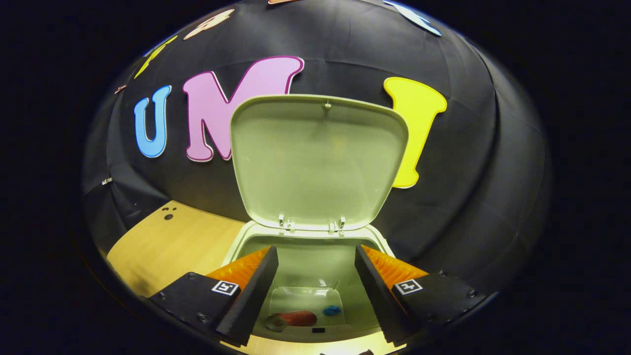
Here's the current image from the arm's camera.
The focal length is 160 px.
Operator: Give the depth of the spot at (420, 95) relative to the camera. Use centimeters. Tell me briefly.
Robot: 24 centimetres.
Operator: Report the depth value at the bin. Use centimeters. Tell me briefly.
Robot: Estimated at 28 centimetres.
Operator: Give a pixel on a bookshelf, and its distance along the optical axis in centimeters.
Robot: No bookshelf in view, so I can't say.
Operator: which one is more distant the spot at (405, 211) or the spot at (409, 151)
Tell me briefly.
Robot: The spot at (405, 211) is further away.
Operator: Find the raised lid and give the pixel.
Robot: (315, 158)
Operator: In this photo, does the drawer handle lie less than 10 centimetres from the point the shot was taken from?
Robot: I can't answer that: there isn't a drawer handle in the photo.
